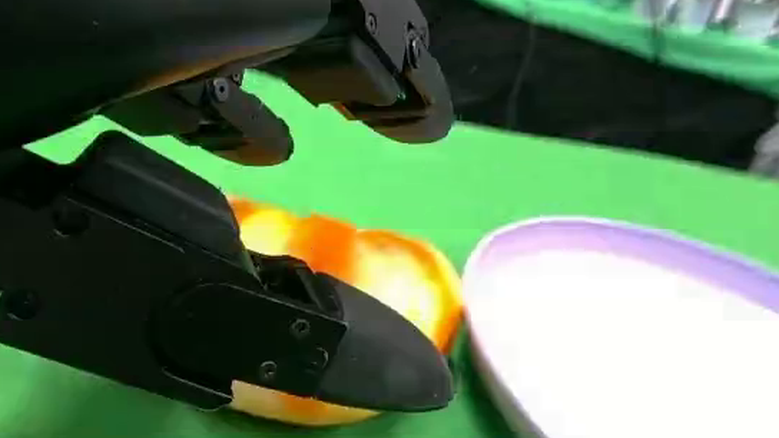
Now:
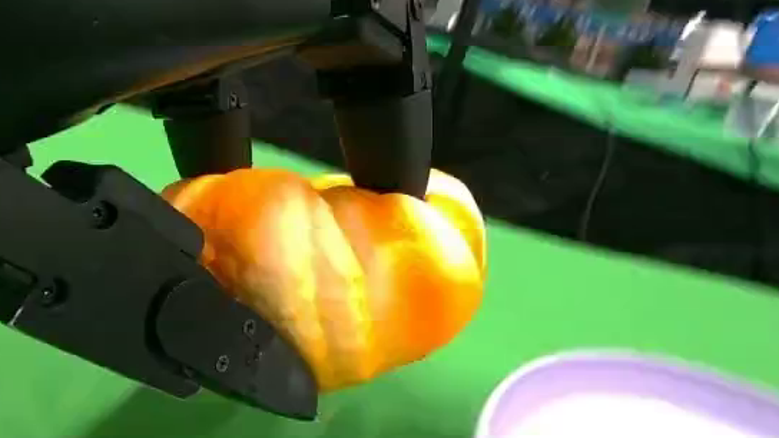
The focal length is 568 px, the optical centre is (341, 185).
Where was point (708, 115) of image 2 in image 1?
[618, 1]
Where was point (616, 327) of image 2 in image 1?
[556, 197]
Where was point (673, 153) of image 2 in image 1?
[589, 40]
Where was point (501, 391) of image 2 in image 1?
[484, 252]
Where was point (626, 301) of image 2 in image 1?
[561, 175]
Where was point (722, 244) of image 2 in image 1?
[630, 121]
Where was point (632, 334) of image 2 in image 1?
[569, 202]
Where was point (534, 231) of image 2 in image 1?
[465, 122]
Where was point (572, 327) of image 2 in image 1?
[520, 201]
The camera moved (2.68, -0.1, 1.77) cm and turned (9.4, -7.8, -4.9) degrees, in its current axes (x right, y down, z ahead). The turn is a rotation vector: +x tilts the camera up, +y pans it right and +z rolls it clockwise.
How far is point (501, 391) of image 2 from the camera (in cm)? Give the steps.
In image 1: (484, 252)
Lens distortion: small
With the camera's turn undone = (484, 252) rotated by (-9.4, 7.8, 4.9) degrees = (566, 371)
Parallax in x = 566 - 501 = 65 px
Pixels from centre = 566 - 341 = 225 px
Depth = (focal length × move right - pixels from centre × move ahead) / parallax = (568 × 2.68 - 225 × 1.77) / 65 = (1522.24 - 398.25) / 65 = 1123.99 / 65 = 17.3 cm
